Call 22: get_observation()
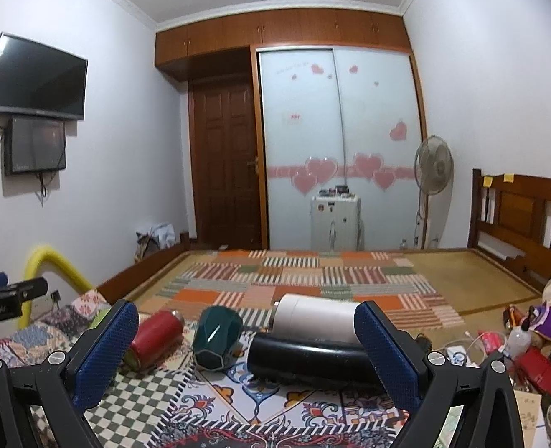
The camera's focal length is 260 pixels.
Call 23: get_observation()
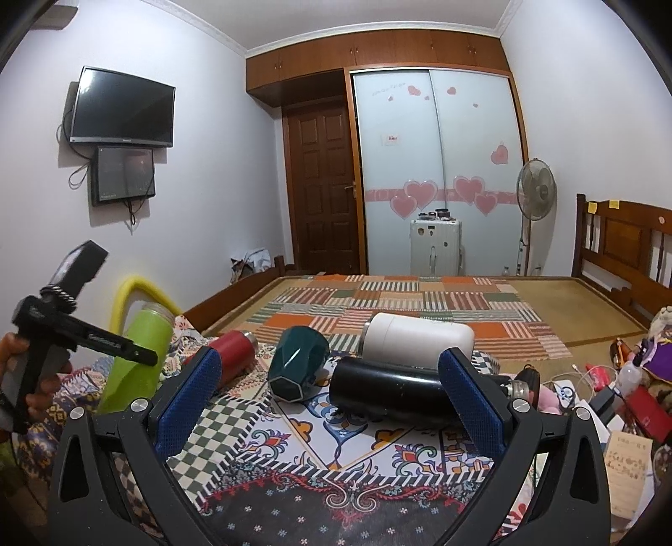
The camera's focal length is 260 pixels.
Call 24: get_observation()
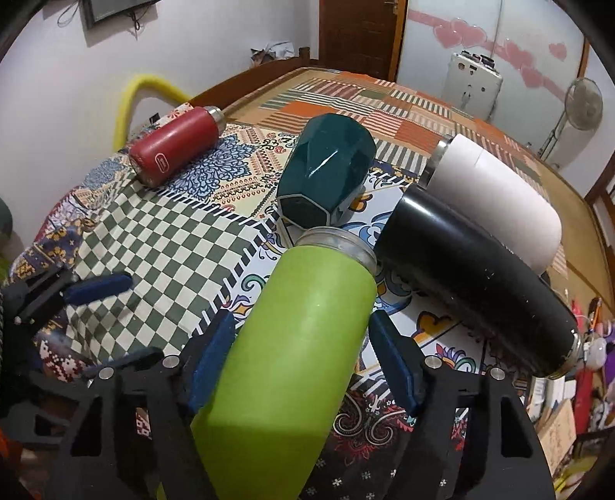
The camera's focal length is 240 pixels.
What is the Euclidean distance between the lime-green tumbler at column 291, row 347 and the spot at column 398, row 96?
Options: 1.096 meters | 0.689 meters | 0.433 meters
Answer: 1.096 meters
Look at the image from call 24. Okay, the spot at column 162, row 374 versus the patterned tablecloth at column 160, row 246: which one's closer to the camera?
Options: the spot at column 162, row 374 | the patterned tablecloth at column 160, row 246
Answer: the spot at column 162, row 374
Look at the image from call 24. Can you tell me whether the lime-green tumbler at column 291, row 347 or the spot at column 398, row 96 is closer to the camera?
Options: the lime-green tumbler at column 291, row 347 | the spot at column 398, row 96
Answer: the lime-green tumbler at column 291, row 347
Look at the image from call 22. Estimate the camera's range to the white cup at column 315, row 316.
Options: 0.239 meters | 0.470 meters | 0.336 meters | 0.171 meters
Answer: 0.336 meters
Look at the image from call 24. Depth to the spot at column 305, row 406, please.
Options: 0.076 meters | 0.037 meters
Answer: 0.076 meters
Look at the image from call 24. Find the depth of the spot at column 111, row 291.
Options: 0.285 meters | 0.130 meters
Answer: 0.130 meters
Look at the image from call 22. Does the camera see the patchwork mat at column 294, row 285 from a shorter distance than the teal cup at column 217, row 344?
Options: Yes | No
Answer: No
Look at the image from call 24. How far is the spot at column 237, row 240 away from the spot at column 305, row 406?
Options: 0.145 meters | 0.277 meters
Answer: 0.145 meters
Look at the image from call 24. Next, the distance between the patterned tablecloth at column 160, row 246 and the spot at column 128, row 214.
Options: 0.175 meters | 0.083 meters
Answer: 0.083 meters
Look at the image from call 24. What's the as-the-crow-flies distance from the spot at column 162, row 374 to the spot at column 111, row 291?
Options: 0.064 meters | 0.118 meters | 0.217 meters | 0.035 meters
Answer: 0.118 meters
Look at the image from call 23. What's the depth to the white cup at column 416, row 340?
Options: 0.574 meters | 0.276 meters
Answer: 0.276 meters
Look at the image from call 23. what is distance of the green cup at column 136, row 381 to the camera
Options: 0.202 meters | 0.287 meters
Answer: 0.202 meters
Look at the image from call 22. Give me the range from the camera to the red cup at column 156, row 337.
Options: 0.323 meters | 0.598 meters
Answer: 0.323 meters
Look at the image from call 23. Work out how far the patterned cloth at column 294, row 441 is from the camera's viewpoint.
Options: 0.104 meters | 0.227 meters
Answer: 0.227 meters
